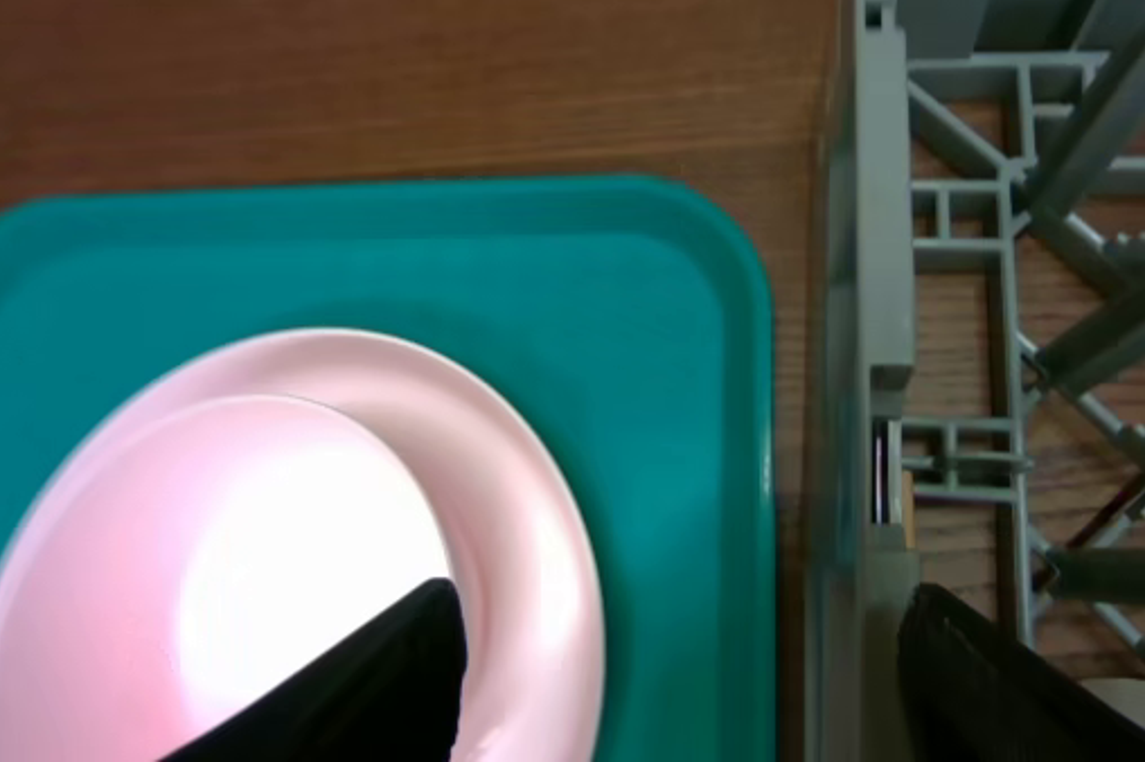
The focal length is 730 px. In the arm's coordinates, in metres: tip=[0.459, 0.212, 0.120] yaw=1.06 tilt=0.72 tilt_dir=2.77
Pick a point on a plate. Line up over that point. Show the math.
Plate: at (528, 512)
Spot straight below the gripper: (729, 591)
Offset right in the picture ~ -0.057 m
Offset up in the picture ~ 0.021 m
Picture right, in the arm's axes = (cos(yaw), sin(yaw)) = (cos(1.06), sin(1.06)) = (0.489, 0.872)
Picture up, in the arm's axes = (-sin(yaw), cos(yaw)) = (-0.872, 0.489)
Move = offset right * picture right + offset up * picture up = -0.057 * (0.489, 0.872) + 0.021 * (-0.872, 0.489) = (-0.046, -0.039) m
Goal = tip + move = (0.459, 0.212) + (-0.046, -0.039) = (0.413, 0.173) m
Distance to move = sqrt((-0.046)**2 + (-0.039)**2) = 0.060 m
Lined up to begin with (within 0.02 m)? 0.060 >= 0.02, so no
